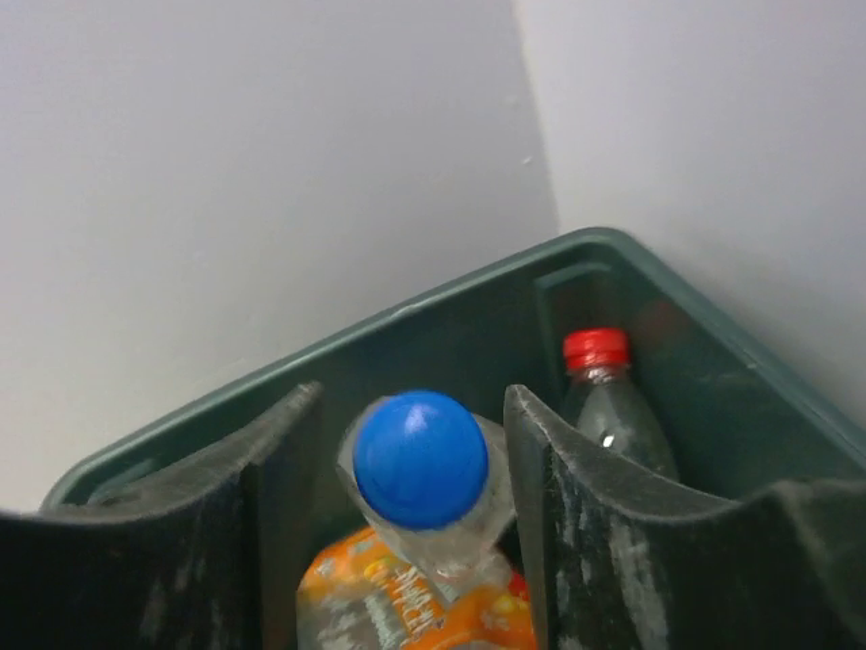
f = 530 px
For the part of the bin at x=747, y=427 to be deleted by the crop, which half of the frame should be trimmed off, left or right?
right
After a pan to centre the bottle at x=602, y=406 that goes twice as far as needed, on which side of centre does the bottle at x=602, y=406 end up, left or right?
left
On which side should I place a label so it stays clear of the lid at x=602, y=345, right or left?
left
